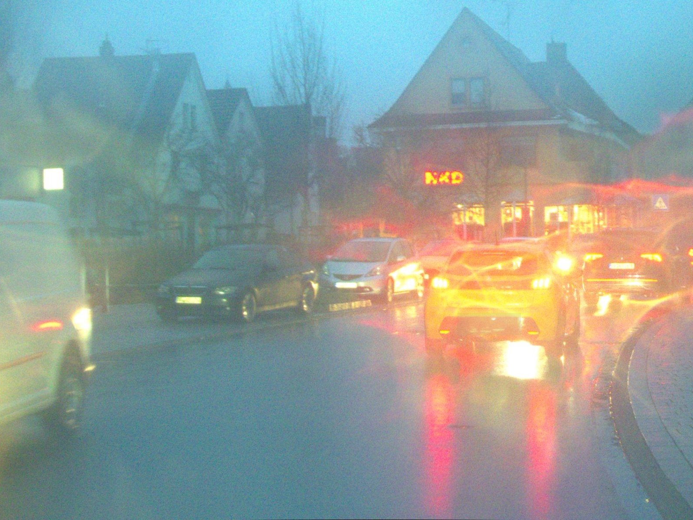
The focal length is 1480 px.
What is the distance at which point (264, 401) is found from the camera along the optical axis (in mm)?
13790

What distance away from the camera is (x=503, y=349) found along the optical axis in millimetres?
17549

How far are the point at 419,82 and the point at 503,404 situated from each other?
60.1 meters

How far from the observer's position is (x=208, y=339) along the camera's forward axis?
2684 cm

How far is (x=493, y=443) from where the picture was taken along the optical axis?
1746cm

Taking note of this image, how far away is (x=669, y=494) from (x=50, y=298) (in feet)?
15.3

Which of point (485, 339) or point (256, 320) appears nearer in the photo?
point (485, 339)

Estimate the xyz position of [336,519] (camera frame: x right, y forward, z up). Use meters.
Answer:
(-0.05, 8.07, -1.40)

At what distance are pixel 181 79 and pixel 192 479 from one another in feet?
215

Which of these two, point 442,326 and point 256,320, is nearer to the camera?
point 442,326

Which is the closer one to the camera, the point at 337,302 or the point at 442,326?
the point at 442,326

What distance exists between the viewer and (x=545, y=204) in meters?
74.6

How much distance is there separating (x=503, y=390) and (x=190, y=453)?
25.3 ft

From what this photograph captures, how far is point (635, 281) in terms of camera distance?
2997cm

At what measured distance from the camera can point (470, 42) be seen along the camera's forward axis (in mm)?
75777

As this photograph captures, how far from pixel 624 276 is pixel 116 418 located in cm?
1953

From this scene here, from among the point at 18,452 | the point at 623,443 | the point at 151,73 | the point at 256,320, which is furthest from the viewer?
the point at 151,73

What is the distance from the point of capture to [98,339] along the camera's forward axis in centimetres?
1173

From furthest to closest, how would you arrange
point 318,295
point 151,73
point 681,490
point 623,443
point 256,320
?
1. point 151,73
2. point 318,295
3. point 256,320
4. point 623,443
5. point 681,490

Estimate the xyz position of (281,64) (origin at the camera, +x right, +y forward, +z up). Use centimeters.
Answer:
(-142, 3243, 424)

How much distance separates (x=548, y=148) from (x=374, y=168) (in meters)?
30.8

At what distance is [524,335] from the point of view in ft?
57.6

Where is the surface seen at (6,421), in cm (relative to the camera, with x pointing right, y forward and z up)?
(-223, 978, -105)
